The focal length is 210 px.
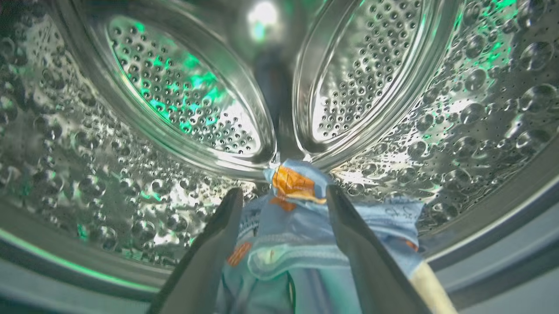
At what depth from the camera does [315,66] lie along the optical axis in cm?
32.7

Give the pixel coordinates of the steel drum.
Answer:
[183, 100]

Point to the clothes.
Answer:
(301, 218)

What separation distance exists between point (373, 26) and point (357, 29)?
0.071 ft

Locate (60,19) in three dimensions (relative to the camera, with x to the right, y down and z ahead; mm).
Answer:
(-259, -173, 232)

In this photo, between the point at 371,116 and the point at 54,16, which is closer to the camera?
the point at 54,16

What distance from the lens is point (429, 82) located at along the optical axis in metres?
0.289

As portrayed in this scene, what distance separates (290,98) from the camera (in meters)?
0.348

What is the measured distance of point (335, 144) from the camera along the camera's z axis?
1.280 feet

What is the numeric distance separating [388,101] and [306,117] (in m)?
0.130

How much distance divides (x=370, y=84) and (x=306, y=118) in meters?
0.113

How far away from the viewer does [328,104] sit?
0.359 m

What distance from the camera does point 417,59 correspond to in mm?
295

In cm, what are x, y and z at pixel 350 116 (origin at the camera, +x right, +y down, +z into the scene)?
(12.1, -8.5, 36.7)

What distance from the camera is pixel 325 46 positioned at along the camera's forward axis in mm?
311

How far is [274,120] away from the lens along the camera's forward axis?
0.367m

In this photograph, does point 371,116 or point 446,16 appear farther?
point 371,116

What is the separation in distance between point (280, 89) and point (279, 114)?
0.040m
